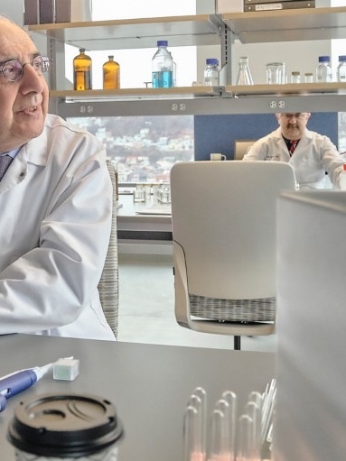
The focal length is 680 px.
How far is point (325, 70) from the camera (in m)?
3.416
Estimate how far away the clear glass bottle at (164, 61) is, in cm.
347.7
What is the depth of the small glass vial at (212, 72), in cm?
342.2
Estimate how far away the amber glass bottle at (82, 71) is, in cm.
346.1
